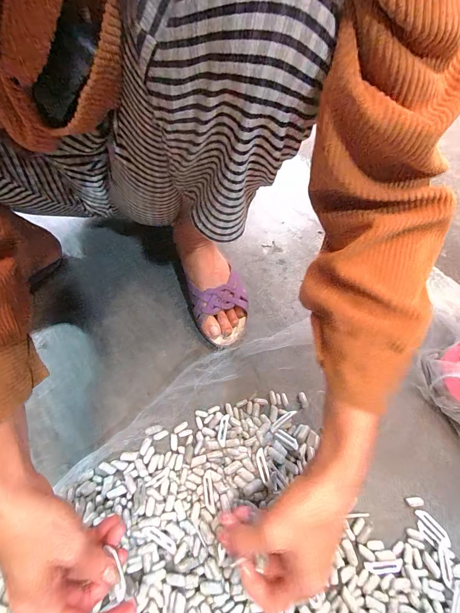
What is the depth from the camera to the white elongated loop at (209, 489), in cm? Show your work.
Edges: (206, 470), (212, 514)
Physical span across the view ≈ 4.8 cm
Apparent span = √((212 - 206)² + (514 - 470)²) = 44 px
Focal length ≈ 310 px
Distance from the camera = focal length · physical span / apparent span = 310 · 4.8 / 44 = 33.8 cm
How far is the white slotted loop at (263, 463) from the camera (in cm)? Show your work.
Edges: (258, 448), (266, 485)
Physical span across the view ≈ 4.2 cm
Apparent span = √((266 - 258)² + (485 - 448)²) = 38 px
Distance from the camera = focal length · physical span / apparent span = 310 · 4.2 / 38 = 34.3 cm
